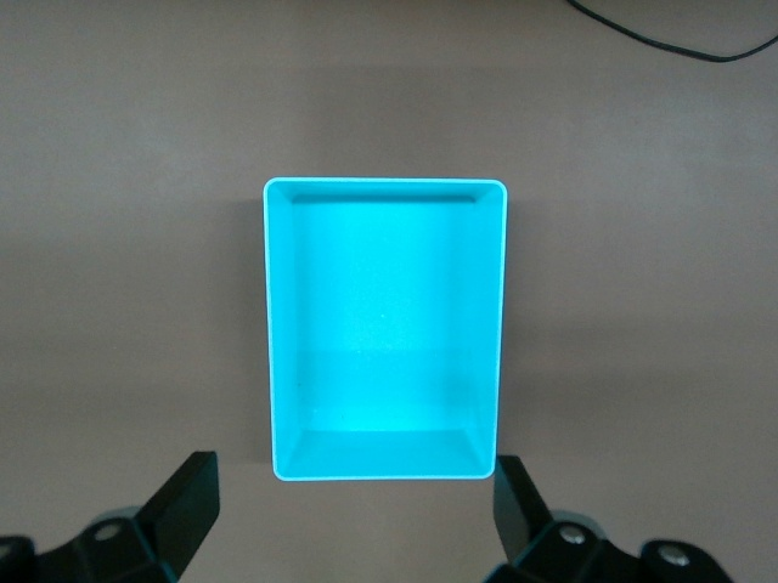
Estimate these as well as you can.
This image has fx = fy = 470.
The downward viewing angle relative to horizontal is 82°.
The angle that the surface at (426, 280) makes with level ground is 0°.
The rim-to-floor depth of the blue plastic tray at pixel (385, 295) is 11 cm.
